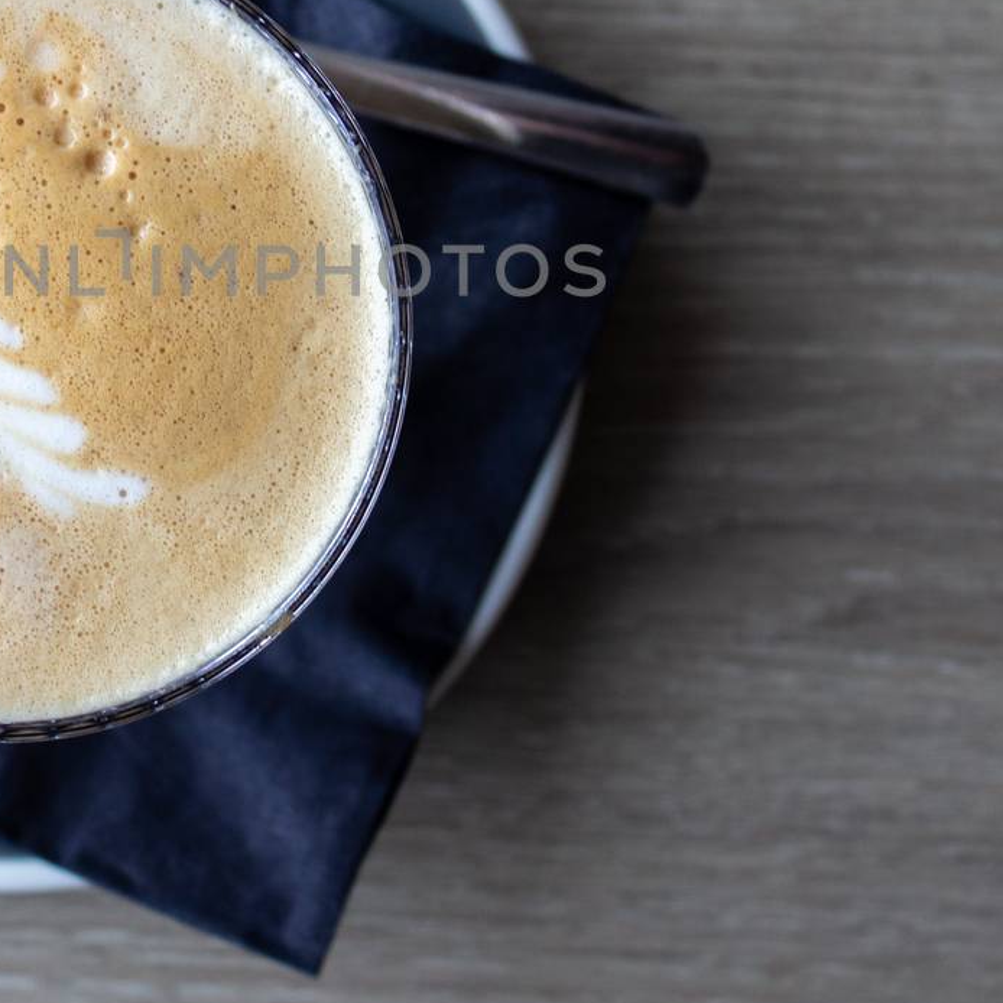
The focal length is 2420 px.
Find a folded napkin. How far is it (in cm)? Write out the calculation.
Pixel: (375, 627)
Endpoints: (42, 850), (429, 36)
Span in pixels = sqrt((429 - 42)^2 + (850 - 36)^2) = 901 px
Real span ≈ 11.6 cm
Distance = focal length * real span / span in pixels = 2420 * 11.6 / 901 = 31.2 cm
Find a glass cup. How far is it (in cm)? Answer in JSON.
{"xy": [231, 646], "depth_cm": 27.8}
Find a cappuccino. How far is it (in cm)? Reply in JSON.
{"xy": [2, 325], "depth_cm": 27.7}
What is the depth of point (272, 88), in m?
0.282
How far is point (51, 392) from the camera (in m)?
0.278
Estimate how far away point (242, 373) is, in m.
0.279
